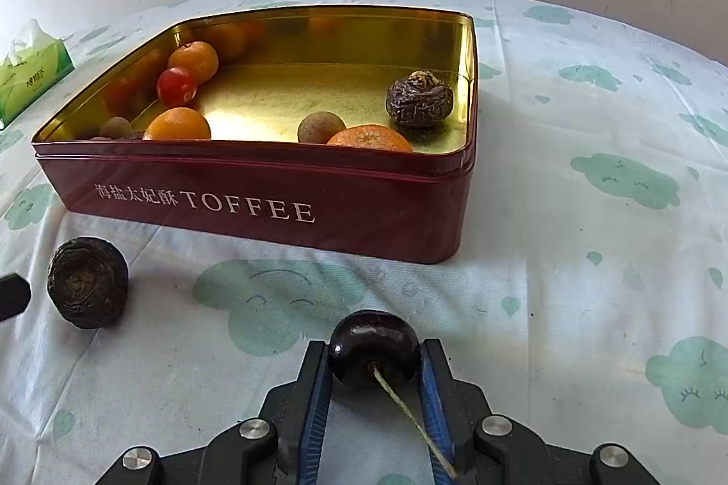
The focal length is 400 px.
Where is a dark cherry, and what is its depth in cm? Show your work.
Location: (374, 344)
Edges: (328, 349), (418, 349)
Span in pixels = 418 - 328 = 90 px
True span ~ 2.7 cm
Depth = focal length * true span / span in pixels = 400 * 2.7 / 90 = 12.0 cm
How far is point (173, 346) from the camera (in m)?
0.133
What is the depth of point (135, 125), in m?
0.240
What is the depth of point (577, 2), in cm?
47.5
